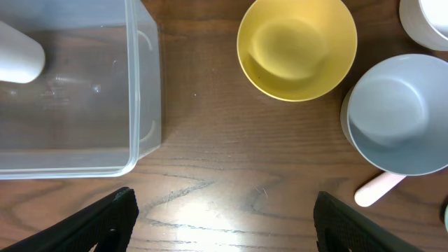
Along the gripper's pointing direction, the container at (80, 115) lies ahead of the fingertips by 20.0 centimetres.
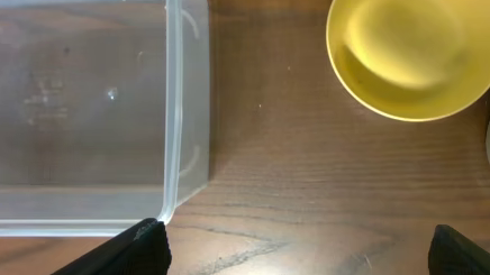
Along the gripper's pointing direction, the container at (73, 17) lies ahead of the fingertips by 24.8 centimetres.
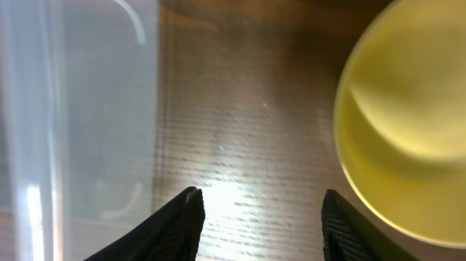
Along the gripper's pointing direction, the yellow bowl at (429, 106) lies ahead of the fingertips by 6.9 centimetres.
